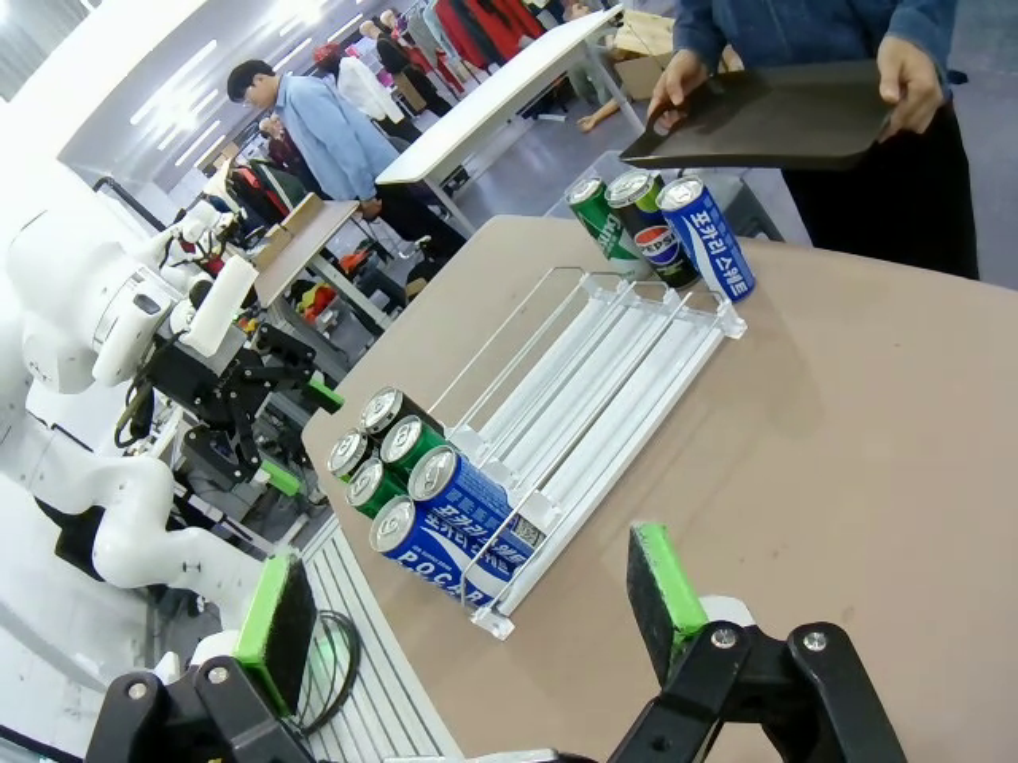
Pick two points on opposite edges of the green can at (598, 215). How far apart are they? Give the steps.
True size ≈ 13.8 cm
Opposite edges: (579, 181), (634, 280)
Apparent size = √((634 − 579)² + (280 − 181)²) = 113 px
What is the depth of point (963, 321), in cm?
37.4
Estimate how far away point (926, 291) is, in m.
0.415
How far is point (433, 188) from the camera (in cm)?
195.1
